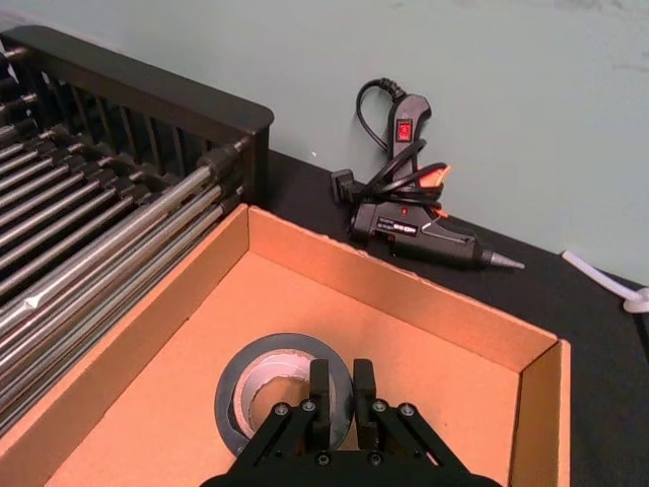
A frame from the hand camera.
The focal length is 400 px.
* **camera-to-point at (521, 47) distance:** 23.5 cm.
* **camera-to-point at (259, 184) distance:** 25.4 cm.
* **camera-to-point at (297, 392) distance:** 20.9 cm.
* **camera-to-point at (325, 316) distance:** 24.7 cm.
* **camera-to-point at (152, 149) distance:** 30.4 cm.
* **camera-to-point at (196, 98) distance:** 24.4 cm.
